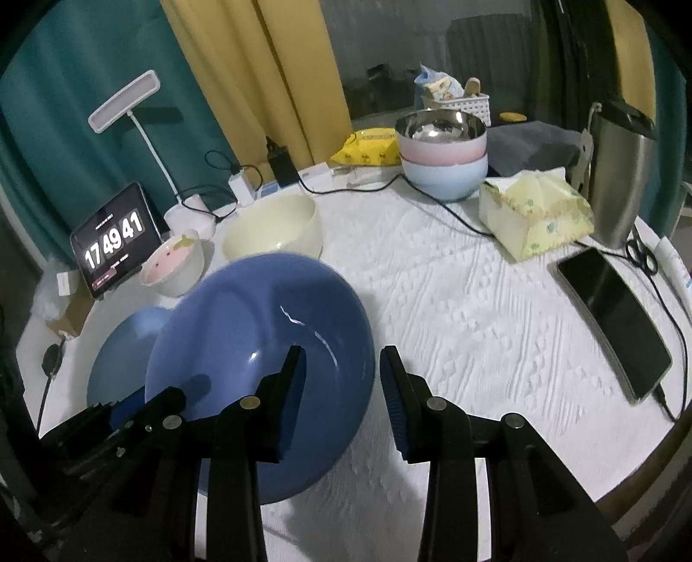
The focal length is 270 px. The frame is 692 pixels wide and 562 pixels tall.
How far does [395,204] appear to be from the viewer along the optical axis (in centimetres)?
35.5

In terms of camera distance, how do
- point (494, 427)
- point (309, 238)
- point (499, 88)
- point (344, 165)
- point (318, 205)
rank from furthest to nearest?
point (499, 88), point (344, 165), point (318, 205), point (309, 238), point (494, 427)

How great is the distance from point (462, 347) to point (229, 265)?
194 mm

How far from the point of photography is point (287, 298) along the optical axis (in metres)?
0.20

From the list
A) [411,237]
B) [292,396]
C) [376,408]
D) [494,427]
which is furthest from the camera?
[411,237]

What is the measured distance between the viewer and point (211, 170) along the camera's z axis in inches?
18.80

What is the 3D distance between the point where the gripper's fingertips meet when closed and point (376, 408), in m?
0.08

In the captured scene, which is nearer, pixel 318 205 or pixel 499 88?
pixel 318 205

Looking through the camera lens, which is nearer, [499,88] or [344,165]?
[344,165]

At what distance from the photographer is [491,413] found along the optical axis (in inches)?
5.88

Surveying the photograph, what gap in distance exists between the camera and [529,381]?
0.15 metres

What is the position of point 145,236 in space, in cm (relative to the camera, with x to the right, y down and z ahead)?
(-41.4, -9.3, 44.1)

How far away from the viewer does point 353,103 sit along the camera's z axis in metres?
0.63

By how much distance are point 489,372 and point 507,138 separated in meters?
0.34

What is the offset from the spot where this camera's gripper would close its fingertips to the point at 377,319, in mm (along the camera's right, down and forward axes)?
(30, -2, 108)

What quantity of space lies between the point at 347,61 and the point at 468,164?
55.0 cm

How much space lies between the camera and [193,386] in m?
0.17

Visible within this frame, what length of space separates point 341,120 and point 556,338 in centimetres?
46.1

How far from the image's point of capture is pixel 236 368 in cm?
20.1

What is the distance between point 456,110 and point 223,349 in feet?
1.29

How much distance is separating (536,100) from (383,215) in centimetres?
109.2

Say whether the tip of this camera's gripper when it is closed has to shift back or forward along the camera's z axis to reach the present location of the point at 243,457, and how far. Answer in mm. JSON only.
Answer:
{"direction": "back", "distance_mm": 76}

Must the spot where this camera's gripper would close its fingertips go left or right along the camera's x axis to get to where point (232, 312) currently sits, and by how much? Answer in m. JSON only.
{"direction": "left", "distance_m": 0.091}

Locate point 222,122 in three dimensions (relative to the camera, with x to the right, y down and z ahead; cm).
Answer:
(-22.3, -29.5, 39.3)

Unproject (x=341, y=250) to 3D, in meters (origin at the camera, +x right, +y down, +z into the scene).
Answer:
(-0.001, -0.037, 0.320)

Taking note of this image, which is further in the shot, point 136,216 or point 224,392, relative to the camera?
point 136,216

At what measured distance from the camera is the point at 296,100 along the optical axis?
1.218ft
